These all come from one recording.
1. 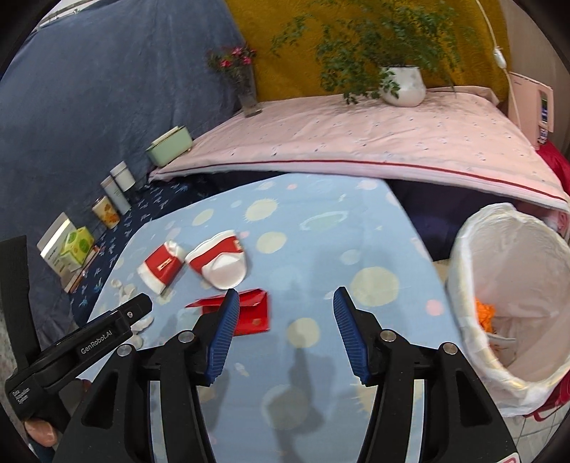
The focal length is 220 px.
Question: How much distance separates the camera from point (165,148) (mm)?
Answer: It's about 752 millimetres away.

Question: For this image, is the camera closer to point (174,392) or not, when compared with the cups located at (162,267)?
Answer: Yes.

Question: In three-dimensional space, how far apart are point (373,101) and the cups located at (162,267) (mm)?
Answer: Around 805 millimetres, point to point.

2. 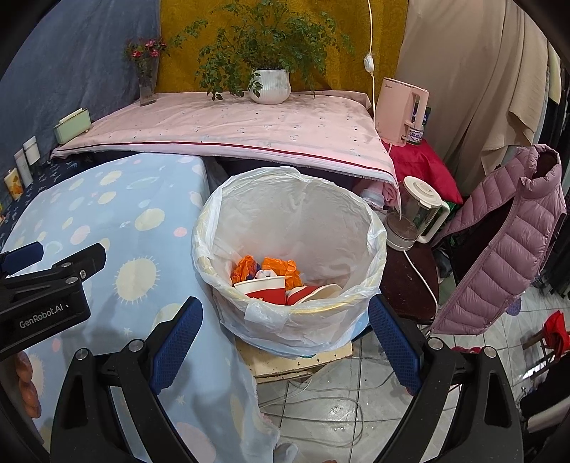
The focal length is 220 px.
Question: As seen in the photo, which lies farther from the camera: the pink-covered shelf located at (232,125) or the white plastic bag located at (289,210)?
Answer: Farther: the pink-covered shelf

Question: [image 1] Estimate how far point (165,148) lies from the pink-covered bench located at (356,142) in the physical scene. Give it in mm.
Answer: Best guess: 748 millimetres.

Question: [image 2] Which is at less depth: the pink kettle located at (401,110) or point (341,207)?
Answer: Point (341,207).

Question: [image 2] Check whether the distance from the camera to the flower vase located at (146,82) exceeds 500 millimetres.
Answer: Yes.

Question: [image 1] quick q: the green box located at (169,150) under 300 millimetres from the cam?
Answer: No.

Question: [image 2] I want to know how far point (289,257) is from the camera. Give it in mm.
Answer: Looks like 465 millimetres.

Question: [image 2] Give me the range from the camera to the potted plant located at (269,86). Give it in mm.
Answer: I'd estimate 628 millimetres.

